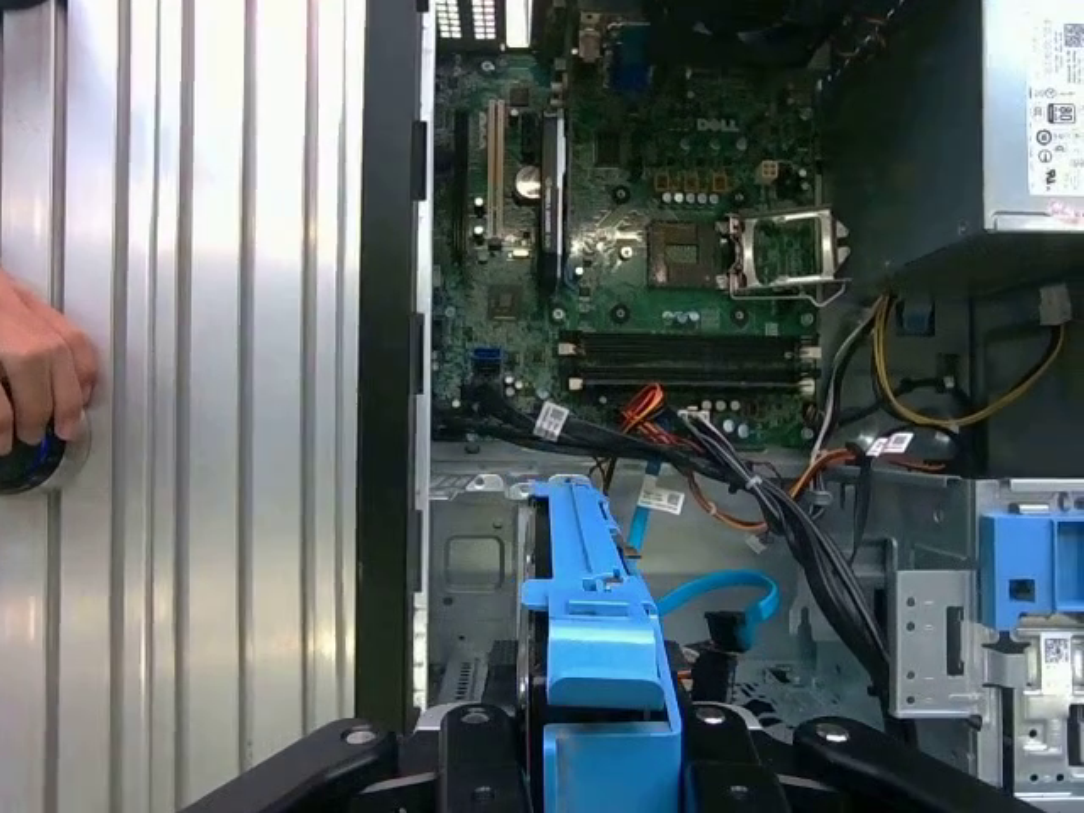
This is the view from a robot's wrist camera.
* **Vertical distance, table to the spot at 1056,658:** 16.1 cm.
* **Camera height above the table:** 43.6 cm.
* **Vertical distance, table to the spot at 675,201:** 1.8 cm.
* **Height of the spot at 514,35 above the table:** 2.5 cm.
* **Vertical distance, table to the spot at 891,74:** 8.4 cm.
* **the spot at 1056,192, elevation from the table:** 15.6 cm.
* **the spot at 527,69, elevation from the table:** 1.5 cm.
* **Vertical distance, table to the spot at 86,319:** 0.0 cm.
